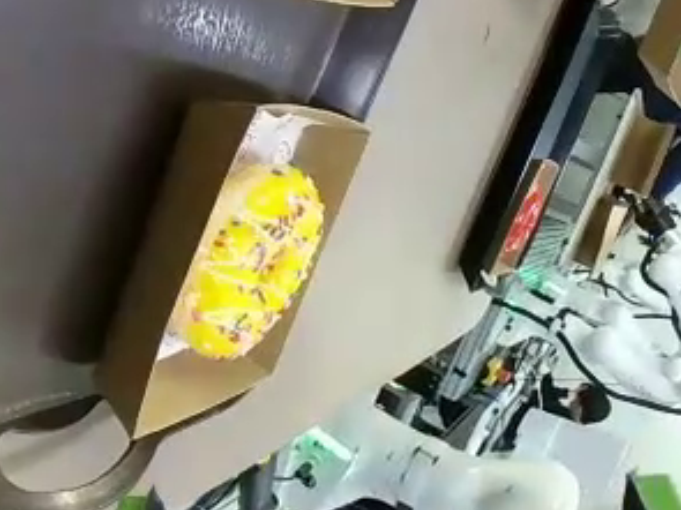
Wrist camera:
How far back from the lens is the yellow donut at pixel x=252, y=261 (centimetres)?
37 centimetres
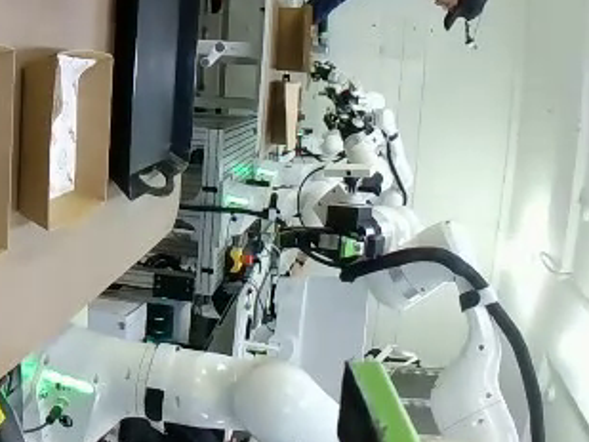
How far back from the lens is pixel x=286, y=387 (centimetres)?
91 centimetres
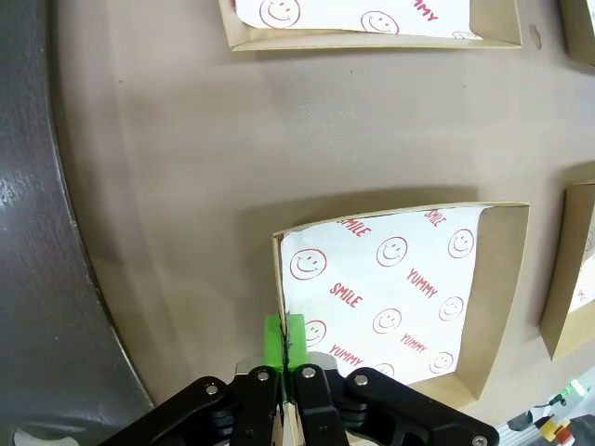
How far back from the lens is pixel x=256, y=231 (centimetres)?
16 centimetres
